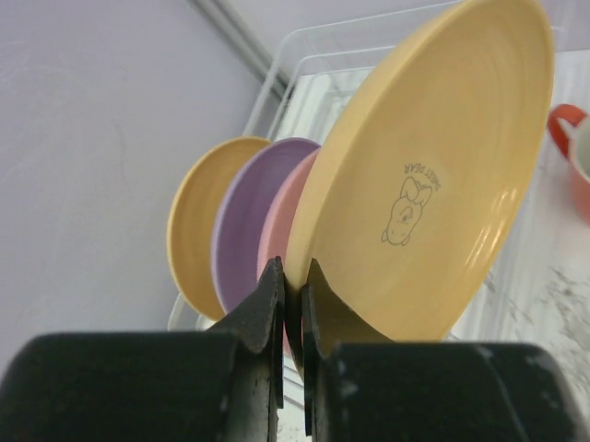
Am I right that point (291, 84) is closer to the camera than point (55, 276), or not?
nope
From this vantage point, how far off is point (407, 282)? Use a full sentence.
The range from the camera to point (407, 282) is 8.1 inches.
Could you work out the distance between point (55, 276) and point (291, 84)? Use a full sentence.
The segment joining point (55, 276) and point (291, 84) has a length of 16.6 inches.
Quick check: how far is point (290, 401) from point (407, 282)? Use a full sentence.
Between point (290, 401) and point (407, 282), the distance is 5.1 inches.
